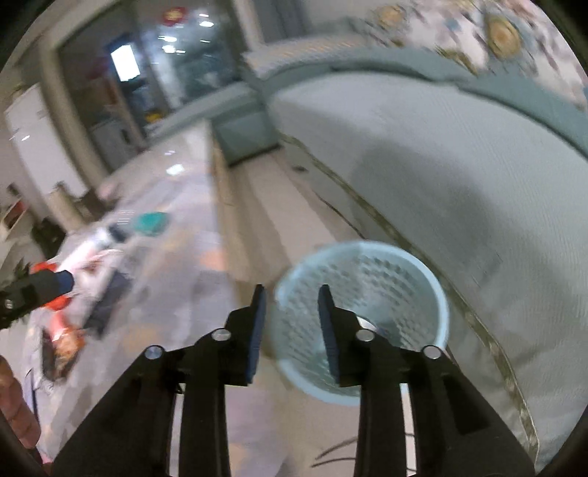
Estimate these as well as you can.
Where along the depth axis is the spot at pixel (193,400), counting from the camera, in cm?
Roughly 5 cm.
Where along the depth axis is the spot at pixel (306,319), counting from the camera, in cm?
Roughly 41 cm.
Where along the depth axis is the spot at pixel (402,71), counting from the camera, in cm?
Roughly 53 cm.
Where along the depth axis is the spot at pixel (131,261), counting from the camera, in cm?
Roughly 28 cm.
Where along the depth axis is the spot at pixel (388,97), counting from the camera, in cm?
Roughly 43 cm.
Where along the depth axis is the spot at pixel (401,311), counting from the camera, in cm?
Roughly 40 cm.
